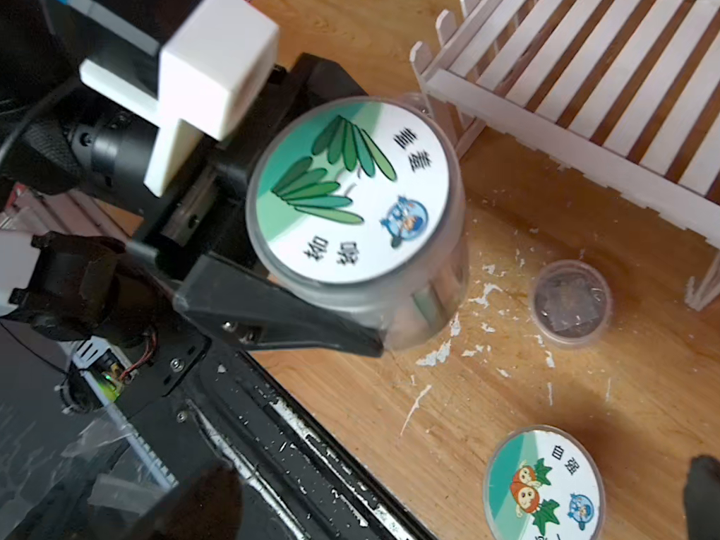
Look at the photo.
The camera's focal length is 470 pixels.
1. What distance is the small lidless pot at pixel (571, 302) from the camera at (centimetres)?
About 37.5 cm.
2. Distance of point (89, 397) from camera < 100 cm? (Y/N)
Y.
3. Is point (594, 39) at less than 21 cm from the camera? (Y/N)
N.
